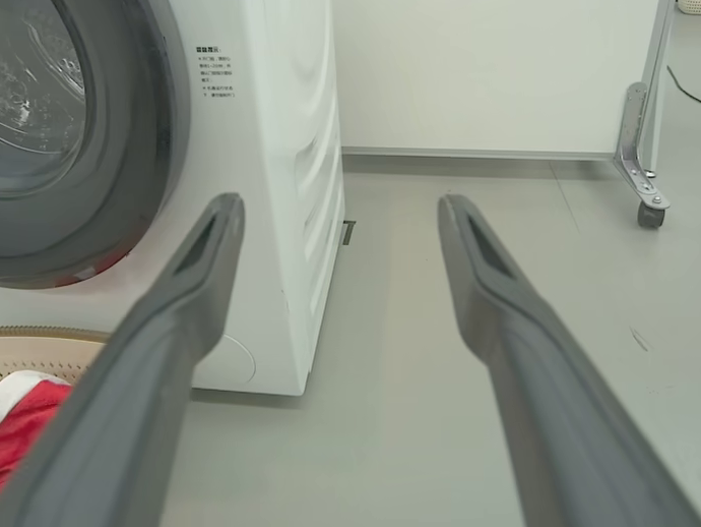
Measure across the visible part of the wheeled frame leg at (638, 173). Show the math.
Physical size ≈ 24.0 cm
Opposite edges: (625, 99), (649, 227)
Size in pixels = √((649 - 625)² + (227 - 99)²) = 130 px
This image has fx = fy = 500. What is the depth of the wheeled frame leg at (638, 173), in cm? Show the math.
Depth = focal length × physical size / size in pixels = 500 × 24.0 / 130 = 92.3 cm
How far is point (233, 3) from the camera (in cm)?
38.9
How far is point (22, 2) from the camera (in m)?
0.421
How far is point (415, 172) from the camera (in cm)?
116.3
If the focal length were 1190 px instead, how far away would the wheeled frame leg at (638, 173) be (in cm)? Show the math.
Depth = focal length × physical size / size in pixels = 1190 × 24.0 / 130 = 219.7 cm
